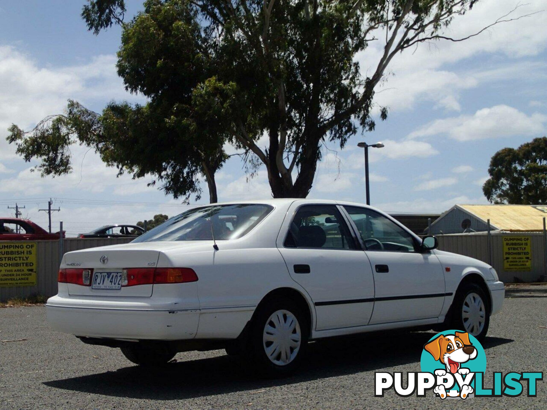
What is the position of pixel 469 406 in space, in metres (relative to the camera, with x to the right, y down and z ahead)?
(1.37, 1.41, 4.86)

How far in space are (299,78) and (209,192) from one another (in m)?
7.55

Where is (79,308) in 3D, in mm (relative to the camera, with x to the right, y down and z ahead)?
(-1607, 861, 5762)

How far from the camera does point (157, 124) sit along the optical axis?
67.0 ft

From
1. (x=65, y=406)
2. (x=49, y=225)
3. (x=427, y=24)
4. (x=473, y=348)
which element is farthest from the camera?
(x=49, y=225)

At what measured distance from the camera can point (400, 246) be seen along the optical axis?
23.7ft

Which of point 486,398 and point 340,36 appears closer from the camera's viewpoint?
point 486,398

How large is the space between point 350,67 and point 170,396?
63.4 ft

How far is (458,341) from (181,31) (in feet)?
55.1

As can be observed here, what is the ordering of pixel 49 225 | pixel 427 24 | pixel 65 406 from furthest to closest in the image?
1. pixel 49 225
2. pixel 427 24
3. pixel 65 406

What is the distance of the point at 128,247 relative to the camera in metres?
5.81

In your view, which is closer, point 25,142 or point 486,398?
point 486,398

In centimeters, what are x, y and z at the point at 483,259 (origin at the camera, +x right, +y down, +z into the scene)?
(629, 163, 2076)

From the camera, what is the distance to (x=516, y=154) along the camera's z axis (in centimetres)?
6356

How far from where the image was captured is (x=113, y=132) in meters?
22.0

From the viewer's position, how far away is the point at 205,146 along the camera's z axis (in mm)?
20110

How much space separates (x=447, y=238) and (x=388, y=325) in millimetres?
14186

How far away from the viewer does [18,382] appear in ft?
19.5

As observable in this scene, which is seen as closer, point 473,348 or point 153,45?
point 473,348

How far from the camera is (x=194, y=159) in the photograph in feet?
68.6

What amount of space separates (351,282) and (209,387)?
5.42ft

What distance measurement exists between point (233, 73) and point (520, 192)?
48329 millimetres

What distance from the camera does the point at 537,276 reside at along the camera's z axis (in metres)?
21.6
